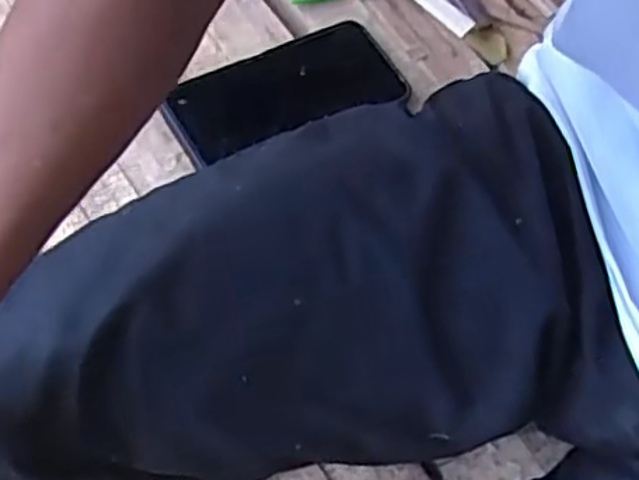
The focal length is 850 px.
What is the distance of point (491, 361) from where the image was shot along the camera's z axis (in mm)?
442

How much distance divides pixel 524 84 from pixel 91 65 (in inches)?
10.95

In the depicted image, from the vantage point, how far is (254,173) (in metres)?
0.45

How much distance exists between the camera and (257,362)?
0.42 meters

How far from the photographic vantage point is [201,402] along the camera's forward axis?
0.42 meters

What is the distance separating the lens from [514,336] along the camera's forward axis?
0.44 m

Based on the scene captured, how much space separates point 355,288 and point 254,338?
5.6 centimetres

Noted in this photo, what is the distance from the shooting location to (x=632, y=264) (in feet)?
1.36

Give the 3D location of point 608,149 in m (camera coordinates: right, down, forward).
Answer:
(0.142, -0.045, 0.423)

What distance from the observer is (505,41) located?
64.1 centimetres

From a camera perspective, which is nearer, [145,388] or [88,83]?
[88,83]

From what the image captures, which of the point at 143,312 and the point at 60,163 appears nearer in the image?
the point at 60,163

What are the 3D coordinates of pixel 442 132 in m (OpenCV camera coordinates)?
(0.066, -0.059, 0.461)

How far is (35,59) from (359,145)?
0.20 metres

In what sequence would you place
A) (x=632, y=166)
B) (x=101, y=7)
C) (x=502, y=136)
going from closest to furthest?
1. (x=101, y=7)
2. (x=632, y=166)
3. (x=502, y=136)

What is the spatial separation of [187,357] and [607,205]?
224 millimetres

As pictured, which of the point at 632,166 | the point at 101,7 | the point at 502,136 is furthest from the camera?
the point at 502,136

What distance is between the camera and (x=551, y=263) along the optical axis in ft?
1.41

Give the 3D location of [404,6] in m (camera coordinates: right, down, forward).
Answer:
(0.063, -0.175, 0.627)

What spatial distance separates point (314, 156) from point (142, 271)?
0.365 feet

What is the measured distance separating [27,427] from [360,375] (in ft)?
0.54

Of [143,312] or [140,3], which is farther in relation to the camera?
[143,312]

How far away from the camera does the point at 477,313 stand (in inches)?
17.06
